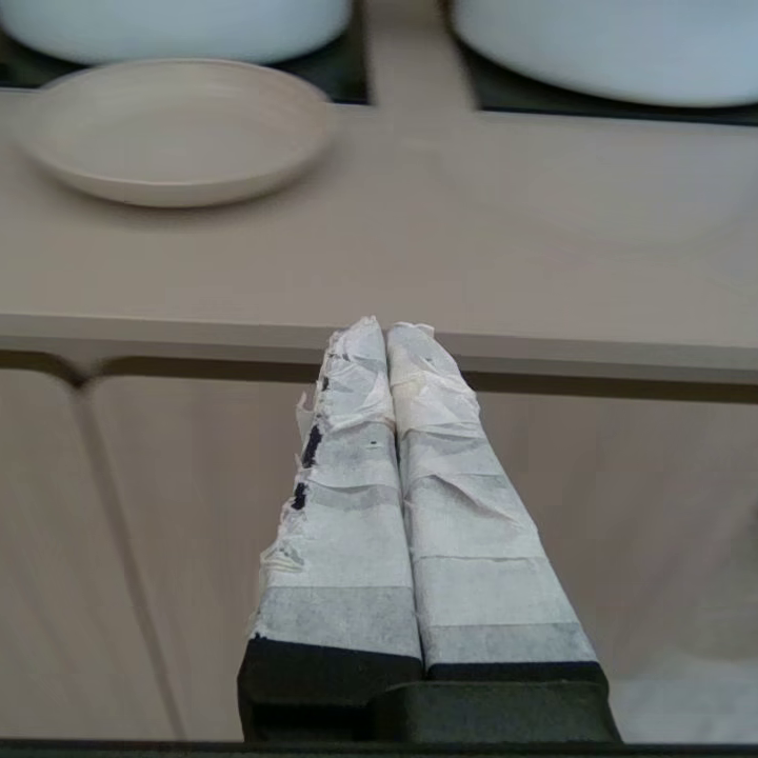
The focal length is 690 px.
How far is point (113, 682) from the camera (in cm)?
61.0
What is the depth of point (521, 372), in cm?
35.5
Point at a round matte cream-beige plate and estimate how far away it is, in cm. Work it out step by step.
Location: (179, 133)
Opposite edges: (17, 133), (333, 133)
Apparent size = 333 - 17 = 316 px
Real size: about 19.8 cm
Depth = focal length * real size / apparent size = 690 * 19.8 / 316 = 43.2 cm
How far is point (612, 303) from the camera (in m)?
0.367
